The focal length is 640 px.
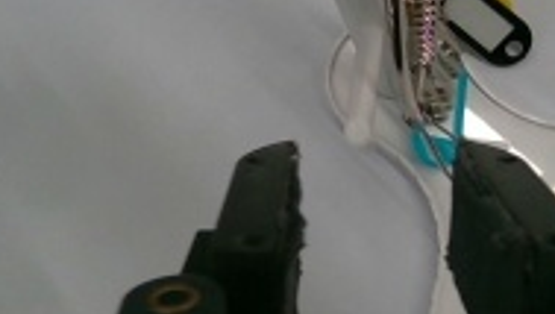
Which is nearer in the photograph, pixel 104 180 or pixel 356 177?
pixel 356 177

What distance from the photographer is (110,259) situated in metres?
0.30

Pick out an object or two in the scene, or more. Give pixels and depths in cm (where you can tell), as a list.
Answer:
- silver chain [421,27]
- black tag [488,24]: 26.7 cm

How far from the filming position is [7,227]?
0.32 metres

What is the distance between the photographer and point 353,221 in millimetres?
269

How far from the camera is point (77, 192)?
0.31 meters

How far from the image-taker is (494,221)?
84mm

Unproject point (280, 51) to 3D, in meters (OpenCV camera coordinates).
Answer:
(0.002, -0.049, 0.295)

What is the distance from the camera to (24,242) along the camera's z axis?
1.030ft

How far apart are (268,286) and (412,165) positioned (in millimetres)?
189

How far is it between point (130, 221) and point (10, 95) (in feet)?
0.32

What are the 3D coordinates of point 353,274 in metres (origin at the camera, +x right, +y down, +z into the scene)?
(0.032, 0.049, 0.264)

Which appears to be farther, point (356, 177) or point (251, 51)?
point (251, 51)

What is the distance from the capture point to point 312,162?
0.28 m

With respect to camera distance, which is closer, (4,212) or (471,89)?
(471,89)

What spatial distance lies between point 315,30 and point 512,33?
87 millimetres

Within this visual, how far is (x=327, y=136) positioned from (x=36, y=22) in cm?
16.8

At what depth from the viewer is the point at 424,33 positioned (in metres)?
0.21
